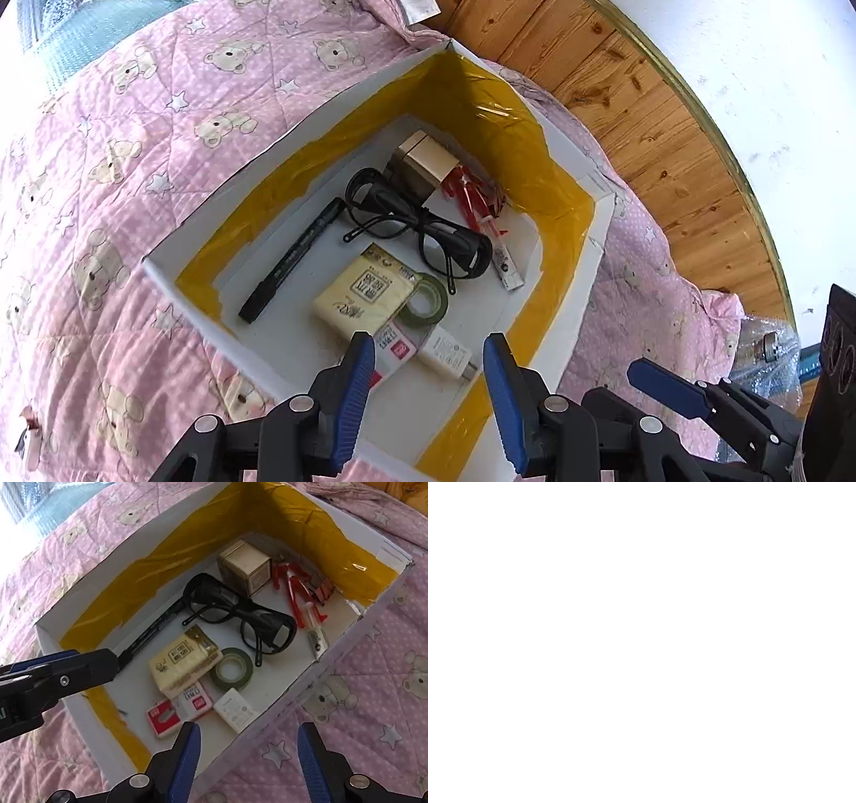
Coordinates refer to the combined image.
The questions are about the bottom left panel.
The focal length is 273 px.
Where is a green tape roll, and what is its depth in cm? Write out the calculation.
Pixel: (232, 669)
Edges: (221, 689), (243, 651)
Size in pixels = sqrt((243 - 221)^2 + (689 - 651)^2) = 44 px
True size: about 4.9 cm
Distance from the camera = focal length * true size / size in pixels = 273 * 4.9 / 44 = 30.4 cm
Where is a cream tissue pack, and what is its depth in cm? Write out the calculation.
Pixel: (181, 662)
Edges: (156, 683), (211, 640)
Size in pixels = sqrt((211 - 156)^2 + (683 - 640)^2) = 70 px
True size: about 7.5 cm
Distance from the camera = focal length * true size / size in pixels = 273 * 7.5 / 70 = 29.2 cm
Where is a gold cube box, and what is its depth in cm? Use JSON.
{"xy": [246, 567], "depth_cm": 30.0}
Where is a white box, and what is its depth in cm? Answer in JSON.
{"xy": [351, 631], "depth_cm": 18.9}
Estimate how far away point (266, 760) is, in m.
0.266
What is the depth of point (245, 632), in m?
0.320
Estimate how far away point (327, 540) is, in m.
0.278
